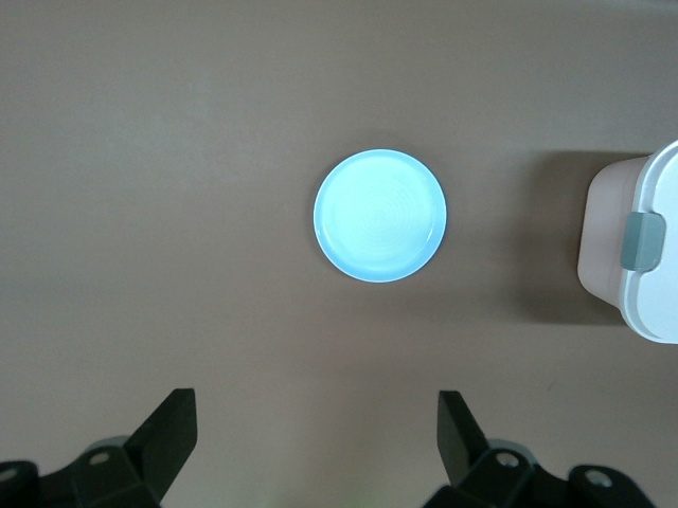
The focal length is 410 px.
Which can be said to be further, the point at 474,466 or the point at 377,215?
the point at 377,215

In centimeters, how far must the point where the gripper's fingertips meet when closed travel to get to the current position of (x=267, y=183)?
45.8

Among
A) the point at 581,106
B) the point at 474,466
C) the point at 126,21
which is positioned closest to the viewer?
the point at 474,466

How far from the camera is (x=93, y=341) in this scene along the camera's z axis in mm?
612

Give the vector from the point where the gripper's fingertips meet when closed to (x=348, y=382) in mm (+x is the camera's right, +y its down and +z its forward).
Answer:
(19, 130, 471)

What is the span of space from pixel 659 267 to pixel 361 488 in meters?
0.534

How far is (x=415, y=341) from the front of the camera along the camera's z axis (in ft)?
2.055

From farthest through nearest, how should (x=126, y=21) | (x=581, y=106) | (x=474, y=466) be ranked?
1. (x=581, y=106)
2. (x=126, y=21)
3. (x=474, y=466)

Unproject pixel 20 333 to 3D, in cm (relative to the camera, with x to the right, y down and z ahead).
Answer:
(-48.0, 11.3, 60.7)

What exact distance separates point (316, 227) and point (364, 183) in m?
0.092

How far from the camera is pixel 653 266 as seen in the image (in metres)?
0.452

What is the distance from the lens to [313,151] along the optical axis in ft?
1.881

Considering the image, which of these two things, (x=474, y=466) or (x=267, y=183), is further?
(x=267, y=183)

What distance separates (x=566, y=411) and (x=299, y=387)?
0.429 metres

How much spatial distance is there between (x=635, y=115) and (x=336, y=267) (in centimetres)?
47.5

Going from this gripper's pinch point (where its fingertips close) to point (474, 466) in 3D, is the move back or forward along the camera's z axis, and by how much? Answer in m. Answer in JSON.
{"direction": "back", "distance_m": 0.055}

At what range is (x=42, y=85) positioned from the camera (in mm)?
548

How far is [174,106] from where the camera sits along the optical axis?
21.95 inches

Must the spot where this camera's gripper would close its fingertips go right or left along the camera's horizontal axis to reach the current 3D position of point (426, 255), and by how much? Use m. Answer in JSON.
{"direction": "right", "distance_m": 0.130}

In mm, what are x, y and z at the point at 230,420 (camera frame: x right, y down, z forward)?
(-176, 255, 641)

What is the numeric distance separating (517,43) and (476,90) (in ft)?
0.268

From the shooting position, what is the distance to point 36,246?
58.5cm

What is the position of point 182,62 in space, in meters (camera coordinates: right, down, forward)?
(-0.215, -0.263, 0.548)

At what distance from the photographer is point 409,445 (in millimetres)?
657

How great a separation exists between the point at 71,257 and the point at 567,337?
0.752 metres

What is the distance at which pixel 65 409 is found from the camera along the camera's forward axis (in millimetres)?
630
